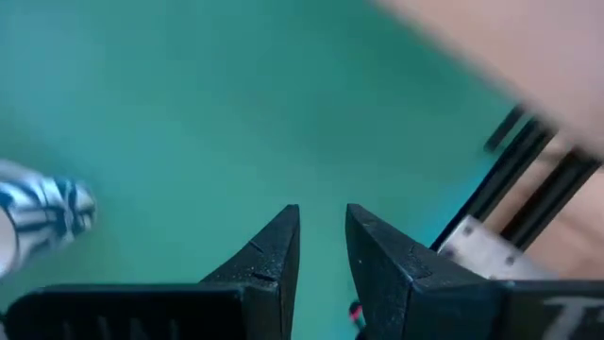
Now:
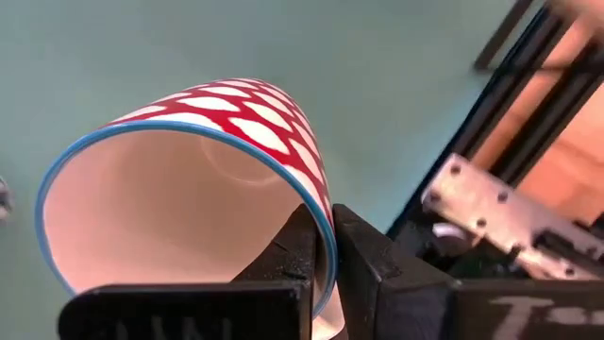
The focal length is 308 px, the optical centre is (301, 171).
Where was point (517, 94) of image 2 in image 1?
[522, 172]
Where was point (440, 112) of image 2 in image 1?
[456, 181]
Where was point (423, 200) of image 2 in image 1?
[438, 253]
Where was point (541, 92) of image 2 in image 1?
[542, 174]
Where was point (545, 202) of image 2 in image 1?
[551, 269]
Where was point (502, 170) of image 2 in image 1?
[512, 234]
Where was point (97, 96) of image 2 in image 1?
[184, 142]
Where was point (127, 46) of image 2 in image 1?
[214, 108]
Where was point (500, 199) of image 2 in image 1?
[509, 261]
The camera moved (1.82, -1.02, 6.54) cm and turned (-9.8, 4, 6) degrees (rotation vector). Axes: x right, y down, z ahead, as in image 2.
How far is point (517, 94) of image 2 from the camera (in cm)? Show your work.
Same point in image 1: (522, 172)
Lens distortion: small
With the camera's turn undone = (522, 172) rotated by (9.8, -4, -6) degrees = (491, 98)
Parallax in x = 491 - 517 = -26 px
Pixels from centre = 491 - 301 = 190 px
Depth = (focal length · move right - pixels from centre · move ahead) / parallax = (308 · 1.82 - 190 · 6.54) / (-26) = (560.56 - 1242.6) / (-26) = -682.04 / (-26) = 26.2 cm
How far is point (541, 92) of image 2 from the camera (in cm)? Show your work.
Same point in image 1: (542, 174)
Lens distortion: small
With the camera's turn undone = (542, 174) rotated by (9.8, -4, -6) degrees = (510, 99)
Parallax in x = 510 - 541 = -31 px
Pixels from centre = 510 - 301 = 209 px
Depth = (focal length · move right - pixels from centre · move ahead) / parallax = (308 · 1.82 - 209 · 6.54) / (-31) = (560.56 - 1366.86) / (-31) = -806.3 / (-31) = 26.0 cm
